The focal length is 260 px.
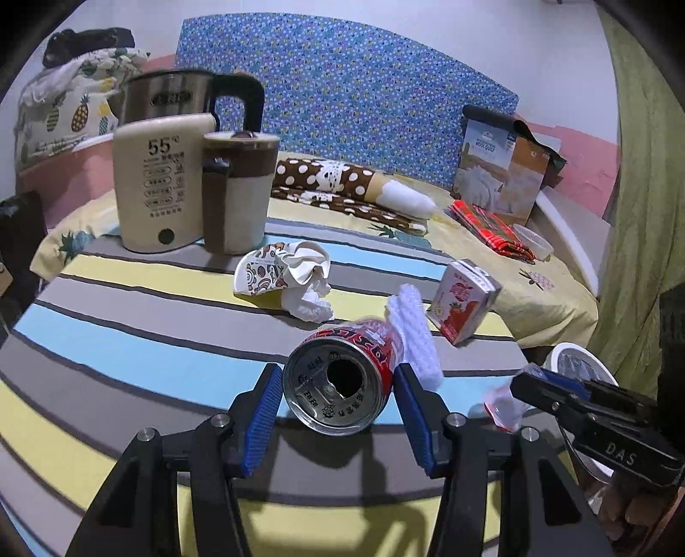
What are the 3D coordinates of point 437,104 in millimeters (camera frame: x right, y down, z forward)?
(531, -1055, 1060)

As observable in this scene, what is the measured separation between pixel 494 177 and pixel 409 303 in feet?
3.849

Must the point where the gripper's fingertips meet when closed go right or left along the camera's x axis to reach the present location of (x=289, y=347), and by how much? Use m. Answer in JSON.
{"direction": "left", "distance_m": 0.039}

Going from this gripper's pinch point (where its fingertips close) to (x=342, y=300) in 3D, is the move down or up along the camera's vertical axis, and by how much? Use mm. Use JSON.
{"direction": "up", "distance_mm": 34}

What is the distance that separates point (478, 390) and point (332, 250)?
0.246 meters

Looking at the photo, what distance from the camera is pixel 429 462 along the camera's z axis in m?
0.062

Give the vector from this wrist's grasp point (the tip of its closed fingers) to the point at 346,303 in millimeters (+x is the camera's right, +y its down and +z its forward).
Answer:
(7, -31, 132)

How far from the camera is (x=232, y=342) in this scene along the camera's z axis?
0.194 metres

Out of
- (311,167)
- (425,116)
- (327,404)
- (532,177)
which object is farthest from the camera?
(425,116)

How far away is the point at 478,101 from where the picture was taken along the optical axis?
103.0 centimetres

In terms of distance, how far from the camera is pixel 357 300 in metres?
0.271

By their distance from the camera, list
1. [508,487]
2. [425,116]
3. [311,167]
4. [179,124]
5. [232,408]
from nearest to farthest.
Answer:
[508,487] < [232,408] < [179,124] < [311,167] < [425,116]

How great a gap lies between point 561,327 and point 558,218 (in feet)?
2.215

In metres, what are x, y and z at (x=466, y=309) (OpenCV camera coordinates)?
(0.119, 0.009, 0.228)

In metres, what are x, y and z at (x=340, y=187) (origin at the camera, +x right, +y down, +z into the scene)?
(0.002, -0.306, 0.669)

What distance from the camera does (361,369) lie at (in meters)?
0.110

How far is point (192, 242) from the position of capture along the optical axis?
0.289 meters

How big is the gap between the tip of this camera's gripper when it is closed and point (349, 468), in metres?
0.069

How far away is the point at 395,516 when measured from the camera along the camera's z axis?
0.375 feet

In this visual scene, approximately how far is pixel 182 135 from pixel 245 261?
0.529 ft

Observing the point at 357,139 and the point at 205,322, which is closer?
the point at 205,322

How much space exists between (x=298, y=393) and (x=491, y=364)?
0.707 ft

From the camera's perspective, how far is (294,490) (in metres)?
0.120

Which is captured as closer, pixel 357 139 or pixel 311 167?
pixel 311 167

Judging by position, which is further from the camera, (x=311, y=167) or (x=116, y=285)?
(x=311, y=167)

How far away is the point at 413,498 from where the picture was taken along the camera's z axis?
125 millimetres

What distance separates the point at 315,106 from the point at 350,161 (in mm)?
358
